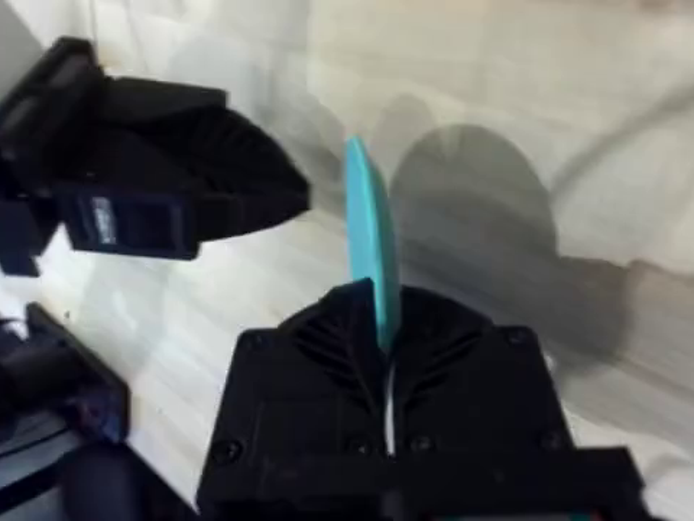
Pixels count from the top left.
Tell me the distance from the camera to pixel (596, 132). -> 20.9 centimeters
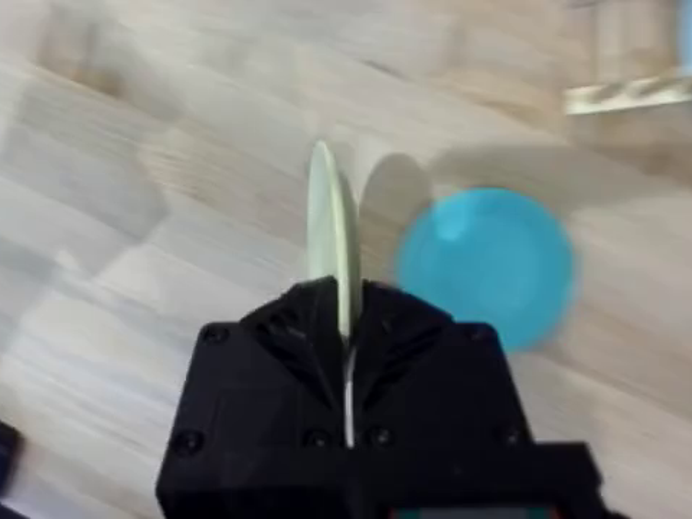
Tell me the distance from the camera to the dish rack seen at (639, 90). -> 31.7 centimeters
